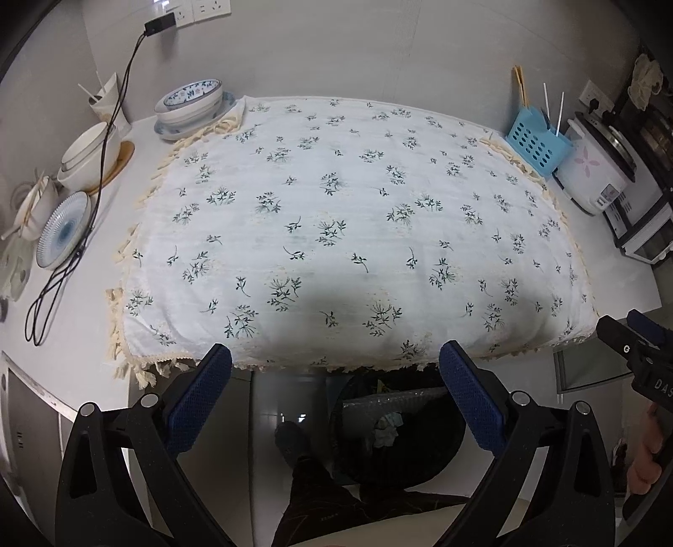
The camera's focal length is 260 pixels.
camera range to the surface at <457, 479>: 0.815 m
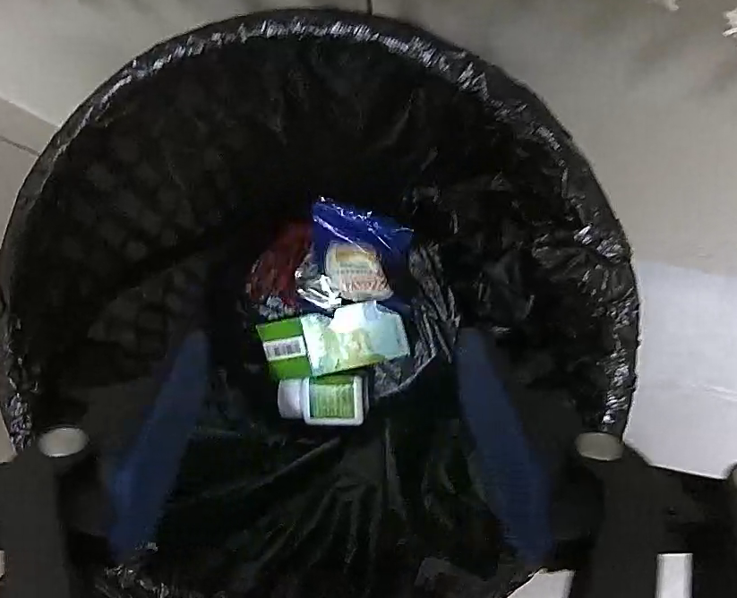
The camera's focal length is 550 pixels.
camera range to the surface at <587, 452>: 0.081 m
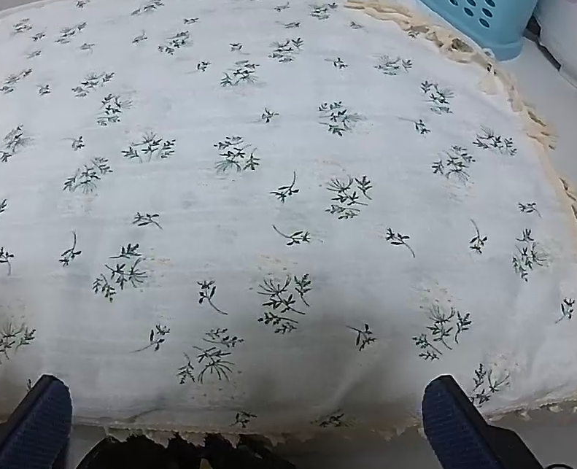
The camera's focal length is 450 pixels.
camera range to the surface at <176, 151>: 0.377 m
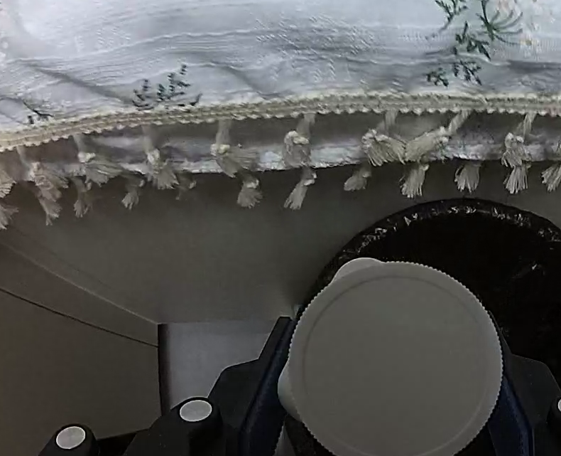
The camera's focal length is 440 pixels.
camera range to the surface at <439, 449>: 0.065 m
